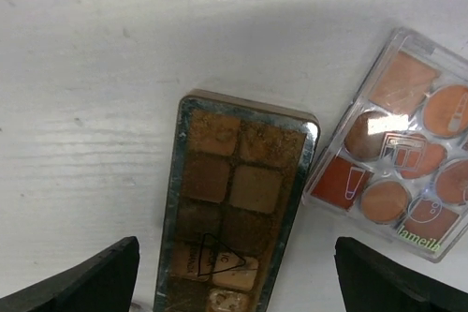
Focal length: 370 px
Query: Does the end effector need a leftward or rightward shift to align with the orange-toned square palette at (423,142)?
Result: right
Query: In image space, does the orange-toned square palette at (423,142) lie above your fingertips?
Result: yes
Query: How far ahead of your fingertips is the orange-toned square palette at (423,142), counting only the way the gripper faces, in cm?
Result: 2.3
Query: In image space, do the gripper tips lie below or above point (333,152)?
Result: below
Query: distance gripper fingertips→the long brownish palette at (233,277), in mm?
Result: 21
